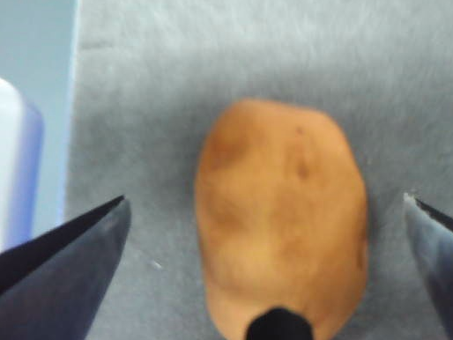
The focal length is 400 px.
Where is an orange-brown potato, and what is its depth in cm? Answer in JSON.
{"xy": [276, 174], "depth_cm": 11.9}
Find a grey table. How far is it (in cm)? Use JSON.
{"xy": [337, 7], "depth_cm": 22.1}
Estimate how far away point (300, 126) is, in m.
0.130
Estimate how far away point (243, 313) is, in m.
0.115
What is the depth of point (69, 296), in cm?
9.4
